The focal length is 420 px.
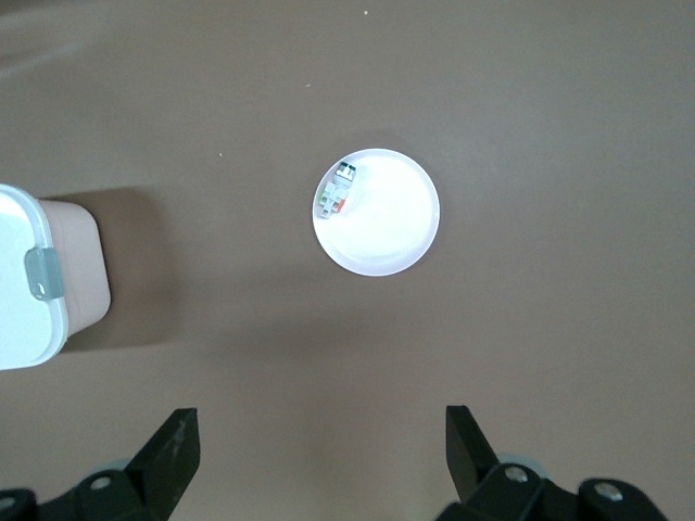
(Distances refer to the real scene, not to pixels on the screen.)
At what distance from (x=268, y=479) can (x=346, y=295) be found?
34.4 centimetres

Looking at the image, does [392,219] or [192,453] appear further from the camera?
[392,219]

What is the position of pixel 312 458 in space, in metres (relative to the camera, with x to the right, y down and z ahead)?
(-0.062, 0.323, 0.689)

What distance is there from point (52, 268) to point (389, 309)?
1.499 ft

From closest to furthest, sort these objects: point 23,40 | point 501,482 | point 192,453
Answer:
point 501,482 → point 192,453 → point 23,40

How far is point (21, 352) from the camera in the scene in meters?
0.54

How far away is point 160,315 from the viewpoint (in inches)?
26.84

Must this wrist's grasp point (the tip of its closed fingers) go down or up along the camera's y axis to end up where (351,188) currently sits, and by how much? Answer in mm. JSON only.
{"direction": "up", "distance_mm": 169}

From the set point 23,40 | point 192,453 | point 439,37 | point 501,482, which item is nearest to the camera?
point 501,482

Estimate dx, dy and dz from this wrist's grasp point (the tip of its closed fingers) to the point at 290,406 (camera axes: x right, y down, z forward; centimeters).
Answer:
(-8.6, 17.4, 51.6)

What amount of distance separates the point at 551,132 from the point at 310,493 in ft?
2.22

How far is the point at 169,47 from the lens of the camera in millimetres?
625

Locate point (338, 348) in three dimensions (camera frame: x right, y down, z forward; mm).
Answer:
(-19, 136, 660)

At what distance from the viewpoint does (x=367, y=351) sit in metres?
0.66

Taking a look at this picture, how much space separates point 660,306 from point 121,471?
2.332 ft

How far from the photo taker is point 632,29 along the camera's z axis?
56.2cm

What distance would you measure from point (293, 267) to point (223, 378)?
221mm

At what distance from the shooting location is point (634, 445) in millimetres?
635

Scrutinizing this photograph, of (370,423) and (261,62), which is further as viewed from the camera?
(370,423)

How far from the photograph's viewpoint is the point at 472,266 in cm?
62.3

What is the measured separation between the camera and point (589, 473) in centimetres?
64.7

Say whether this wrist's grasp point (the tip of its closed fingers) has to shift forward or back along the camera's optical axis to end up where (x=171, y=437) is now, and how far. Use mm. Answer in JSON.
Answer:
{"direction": "back", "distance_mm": 37}

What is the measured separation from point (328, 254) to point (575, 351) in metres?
0.40

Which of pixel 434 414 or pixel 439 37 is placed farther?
pixel 434 414

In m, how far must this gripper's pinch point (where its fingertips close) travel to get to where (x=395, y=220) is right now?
0.48

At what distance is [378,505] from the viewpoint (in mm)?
689

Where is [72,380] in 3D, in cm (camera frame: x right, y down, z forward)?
(-47.6, 20.3, 71.3)
